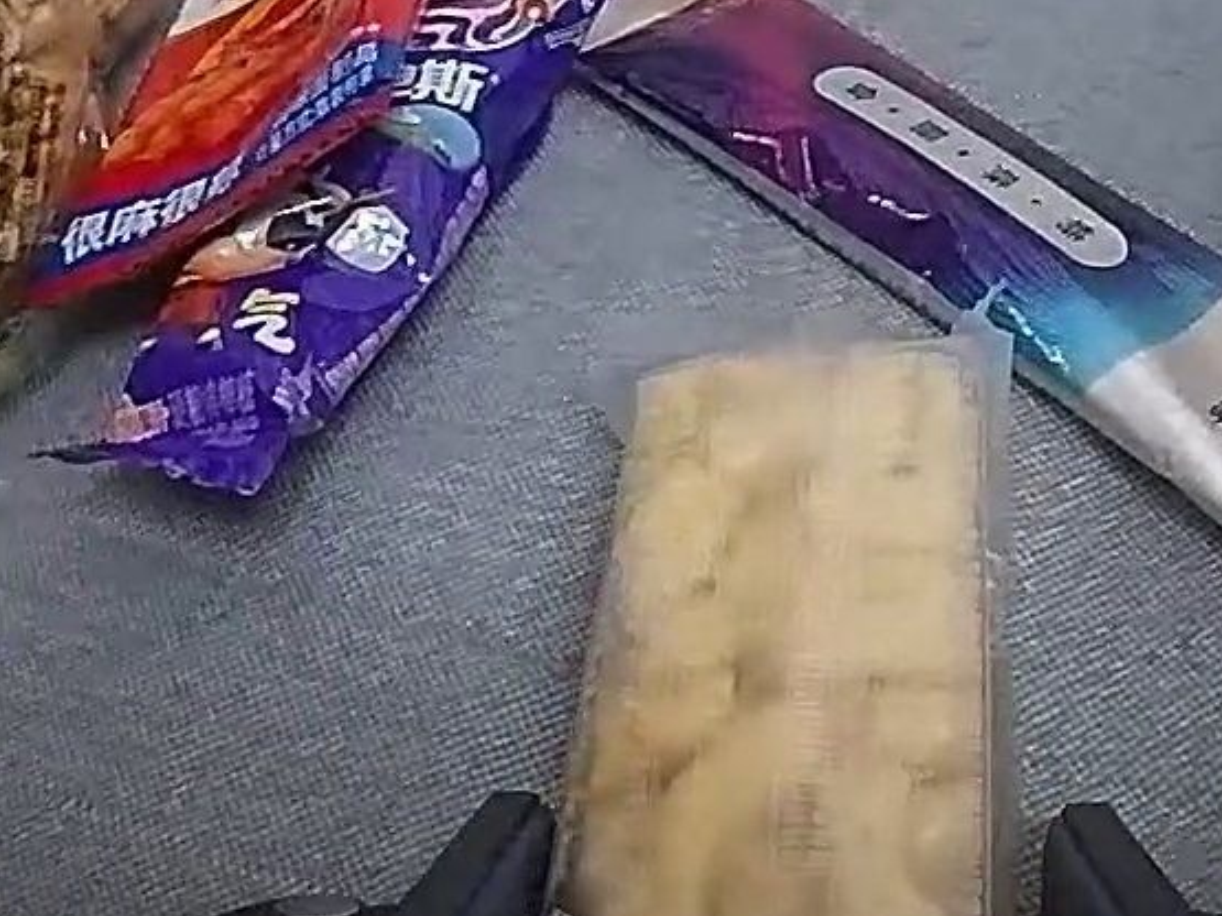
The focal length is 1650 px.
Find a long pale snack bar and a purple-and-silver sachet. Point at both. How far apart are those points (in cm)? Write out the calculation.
Long pale snack bar: at (784, 740), depth ≈ 13.2 cm
Purple-and-silver sachet: at (1042, 278), depth ≈ 21.0 cm
Difference in the image plane ≈ 5.6 cm
Depth difference = 21.0 - 13.2 = 7.8 cm
Distance = sqrt(difference in the image plane^2 + depth difference^2) = sqrt(5.6^2 + 7.8^2) = 9.6 cm
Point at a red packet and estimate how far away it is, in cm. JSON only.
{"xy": [289, 36], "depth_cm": 23.2}
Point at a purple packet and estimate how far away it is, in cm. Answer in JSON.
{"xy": [333, 256], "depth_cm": 21.2}
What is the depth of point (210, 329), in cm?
20.6
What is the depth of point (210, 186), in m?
0.215
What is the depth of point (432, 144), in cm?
22.4
